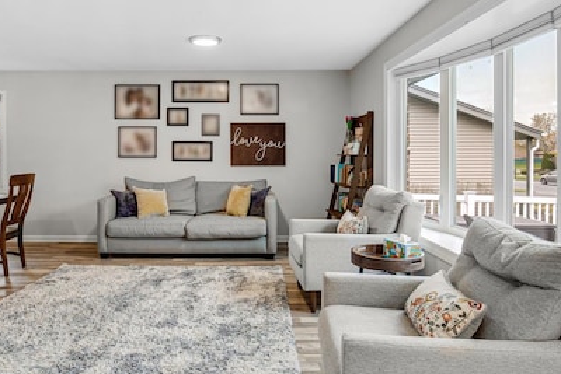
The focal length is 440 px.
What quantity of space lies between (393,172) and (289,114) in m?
2.01

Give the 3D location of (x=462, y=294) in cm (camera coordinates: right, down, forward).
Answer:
(78, 46, 203)

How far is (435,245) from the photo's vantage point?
3453 millimetres

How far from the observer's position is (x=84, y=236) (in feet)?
19.5

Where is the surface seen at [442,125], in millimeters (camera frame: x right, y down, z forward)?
(1409, -550, 3957)

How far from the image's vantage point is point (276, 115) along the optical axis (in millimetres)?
6015

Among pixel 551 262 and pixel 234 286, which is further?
pixel 234 286

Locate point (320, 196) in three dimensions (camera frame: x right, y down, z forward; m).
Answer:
(0.53, 0.12, 6.16)

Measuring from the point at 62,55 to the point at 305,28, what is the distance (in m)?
2.87

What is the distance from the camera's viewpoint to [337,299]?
239cm

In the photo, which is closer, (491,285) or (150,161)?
(491,285)

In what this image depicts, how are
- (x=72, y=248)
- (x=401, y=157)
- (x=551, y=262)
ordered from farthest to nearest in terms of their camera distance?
(x=72, y=248) > (x=401, y=157) > (x=551, y=262)

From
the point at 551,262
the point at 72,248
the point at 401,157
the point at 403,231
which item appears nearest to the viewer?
the point at 551,262

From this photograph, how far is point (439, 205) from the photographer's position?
13.2ft

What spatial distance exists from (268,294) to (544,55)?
104 inches

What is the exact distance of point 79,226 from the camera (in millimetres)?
5939

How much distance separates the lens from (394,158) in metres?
4.51

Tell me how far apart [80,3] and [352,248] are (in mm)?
2705

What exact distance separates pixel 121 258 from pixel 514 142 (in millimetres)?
4159

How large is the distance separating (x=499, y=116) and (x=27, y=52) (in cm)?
469

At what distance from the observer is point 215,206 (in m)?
5.77

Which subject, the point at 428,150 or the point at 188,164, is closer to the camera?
the point at 428,150

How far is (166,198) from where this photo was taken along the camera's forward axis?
5535 millimetres
